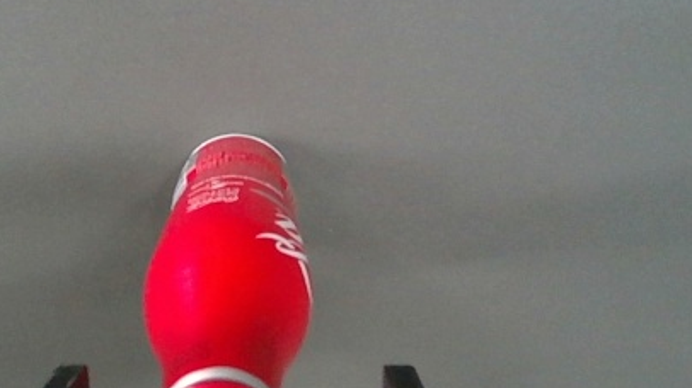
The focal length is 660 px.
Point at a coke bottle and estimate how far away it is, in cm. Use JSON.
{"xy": [224, 317], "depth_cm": 14.9}
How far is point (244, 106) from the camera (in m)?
0.290
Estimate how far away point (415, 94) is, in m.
0.291
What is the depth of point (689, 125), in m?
0.298
